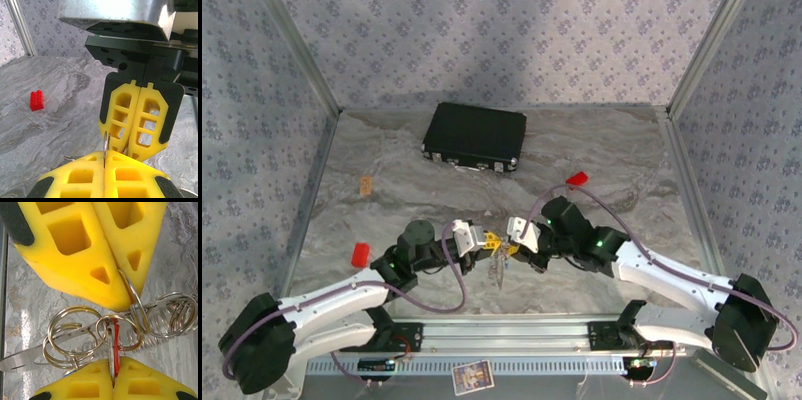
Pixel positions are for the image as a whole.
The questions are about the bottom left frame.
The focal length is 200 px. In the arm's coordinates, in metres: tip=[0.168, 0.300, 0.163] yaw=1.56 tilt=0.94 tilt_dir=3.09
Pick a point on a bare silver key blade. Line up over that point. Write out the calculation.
Bare silver key blade: at (23, 362)
Spot straight below the gripper: (105, 389)
Error right in the picture ≈ -0.094 m
Error up in the picture ≈ 0.029 m
Picture right, in the arm's axes = (cos(yaw), sin(yaw)) = (cos(1.56), sin(1.56)) = (0.011, 1.000)
Picture up, in the arm's axes = (-sin(yaw), cos(yaw)) = (-1.000, 0.011)
Move = error right × picture right + error up × picture up = -0.094 × (0.011, 1.000) + 0.029 × (-1.000, 0.011) = (-0.030, -0.094) m
Target = tip + move = (0.168, 0.300) + (-0.030, -0.094) = (0.138, 0.206) m
Distance to move = √((-0.030)² + (-0.094)²) = 0.099 m
Already lined up (within 0.02 m)? 0.099 ≥ 0.02, so no
